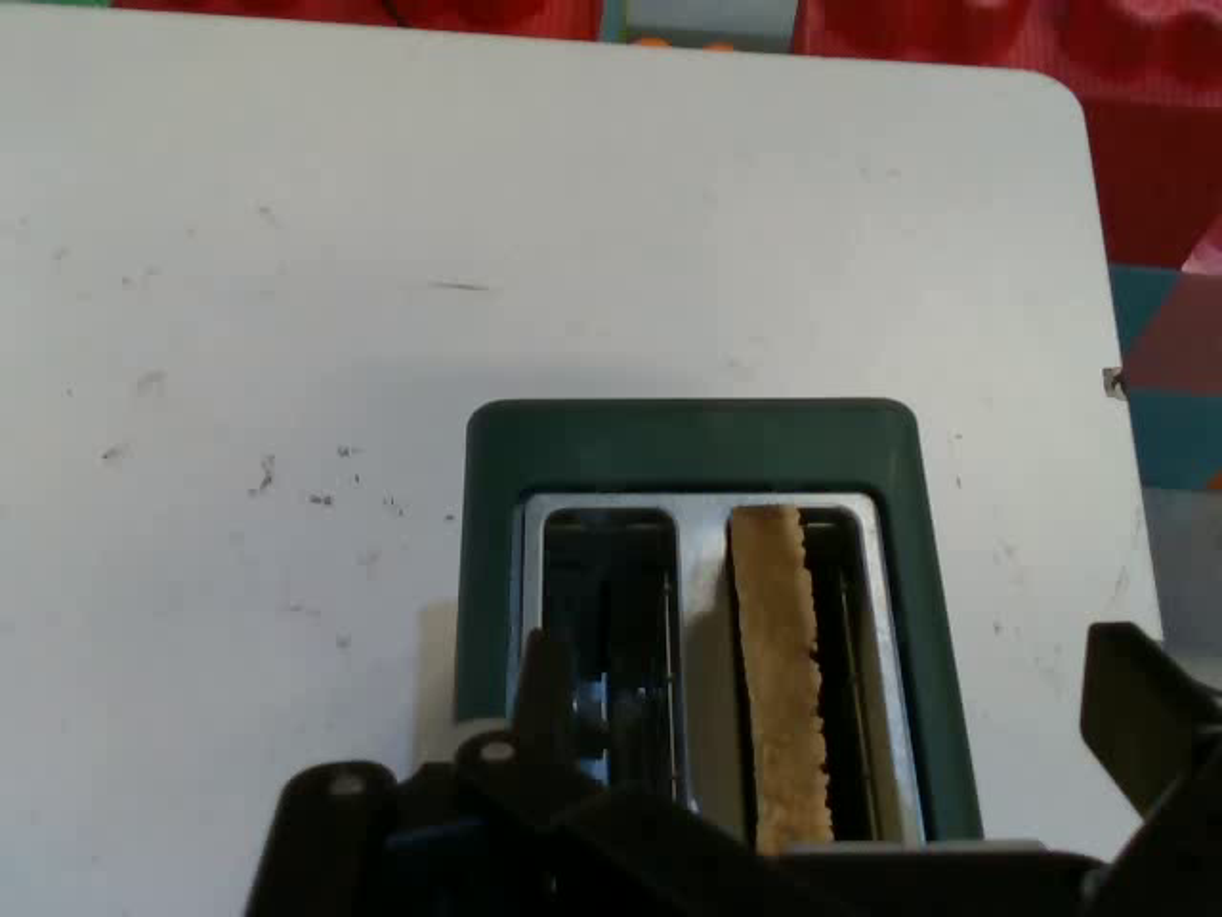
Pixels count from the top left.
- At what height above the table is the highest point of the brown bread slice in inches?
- 8.3 inches
